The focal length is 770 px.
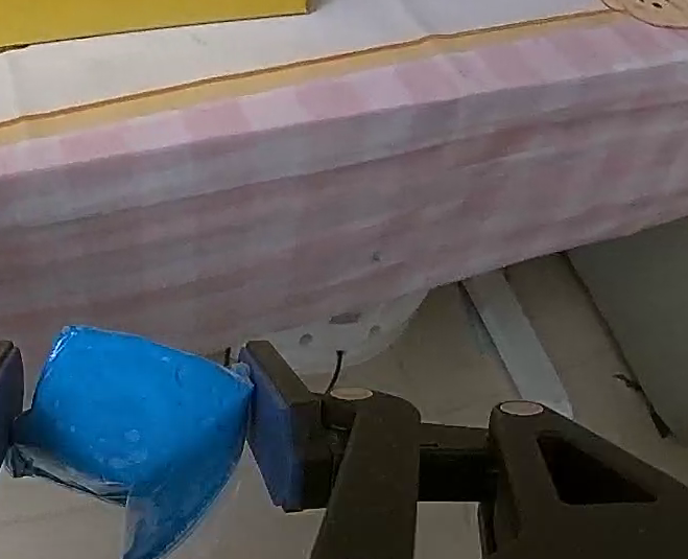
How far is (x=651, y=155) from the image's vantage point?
1.634 ft

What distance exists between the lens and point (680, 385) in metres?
1.08

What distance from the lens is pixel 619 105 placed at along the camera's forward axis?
0.43 meters

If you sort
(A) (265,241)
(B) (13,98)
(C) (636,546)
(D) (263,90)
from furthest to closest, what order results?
(A) (265,241), (D) (263,90), (B) (13,98), (C) (636,546)

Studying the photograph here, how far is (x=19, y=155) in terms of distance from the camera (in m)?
0.29

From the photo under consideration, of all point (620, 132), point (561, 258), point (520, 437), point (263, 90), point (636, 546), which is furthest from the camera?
point (561, 258)

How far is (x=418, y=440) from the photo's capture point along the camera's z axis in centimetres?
9.1

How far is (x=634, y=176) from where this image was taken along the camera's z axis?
0.51m

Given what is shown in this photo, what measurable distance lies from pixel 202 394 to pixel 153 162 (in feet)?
0.69

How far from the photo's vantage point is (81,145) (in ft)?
1.00

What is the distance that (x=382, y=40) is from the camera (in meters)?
0.38

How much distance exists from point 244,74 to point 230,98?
0.062ft

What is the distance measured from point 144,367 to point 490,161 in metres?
0.32

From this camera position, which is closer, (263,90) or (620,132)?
(263,90)

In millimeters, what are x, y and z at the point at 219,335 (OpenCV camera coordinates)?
(-69, 32, 439)

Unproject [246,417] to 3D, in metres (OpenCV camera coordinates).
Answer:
(-0.015, 0.023, 0.128)

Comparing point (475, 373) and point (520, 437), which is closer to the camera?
point (520, 437)

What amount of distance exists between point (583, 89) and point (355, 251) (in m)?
0.15

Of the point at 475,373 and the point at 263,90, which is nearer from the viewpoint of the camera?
the point at 263,90

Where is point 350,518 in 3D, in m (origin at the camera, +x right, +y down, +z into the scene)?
(0.002, 0.023, 0.074)

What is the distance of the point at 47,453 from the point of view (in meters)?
0.11

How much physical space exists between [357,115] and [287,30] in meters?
0.07

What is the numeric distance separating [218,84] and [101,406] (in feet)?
0.81
